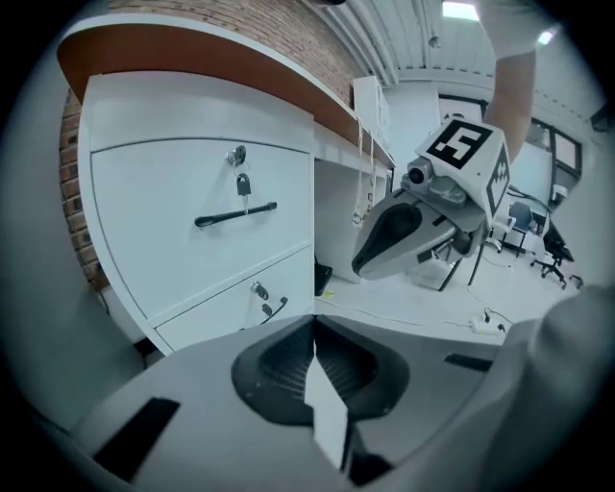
(1) Which is further into the scene, the lock located at 236,155 or point 194,154? Format: JSON
Solution: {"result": "lock located at 236,155"}
(2) Need depth of point 281,163 from the camera. [inches] Format: JSON
Solution: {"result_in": 8.2}
(3) Locate a key with one point. Format: JSON
Solution: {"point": [242, 182]}
(4) How far away does the dark bar handle located at 234,215 sit from the point where this was shot? [inches] Format: JSON
Solution: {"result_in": 6.5}
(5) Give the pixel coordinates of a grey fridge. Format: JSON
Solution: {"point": null}
